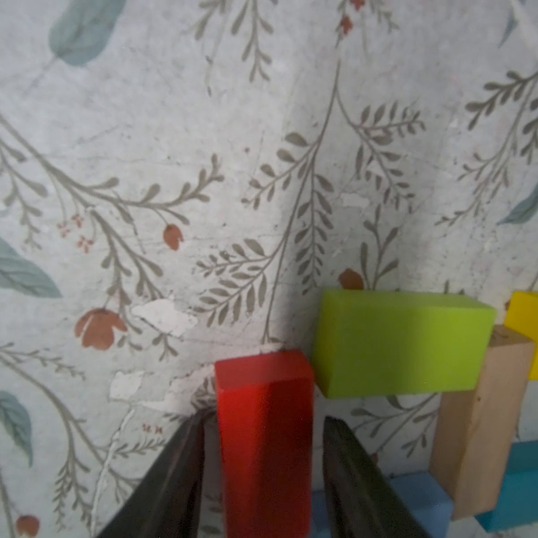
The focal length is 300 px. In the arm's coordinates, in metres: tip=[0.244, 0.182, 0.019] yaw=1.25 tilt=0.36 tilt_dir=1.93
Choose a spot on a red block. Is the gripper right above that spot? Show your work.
Red block: pixel (264, 456)
Spot straight below the gripper: (268, 436)
Offset right in the image ≈ -0.003 m
Offset up in the image ≈ -0.002 m
Image right, in the arm's axes = (cos(yaw), sin(yaw)) = (cos(1.25), sin(1.25)) = (0.315, 0.949)
Image up, in the arm's axes = (-sin(yaw), cos(yaw)) = (-0.949, 0.315)
Move = offset right * image right + offset up * image up = -0.003 * (0.315, 0.949) + (-0.002) * (-0.949, 0.315) = (0.001, -0.003) m
New position = tip + move = (0.244, 0.182) + (0.001, -0.003) = (0.245, 0.179) m
Length of the move = sqrt(0.001^2 + (-0.003)^2) = 0.003 m
Lined up (within 0.02 m)? 0.003 < 0.02, so yes
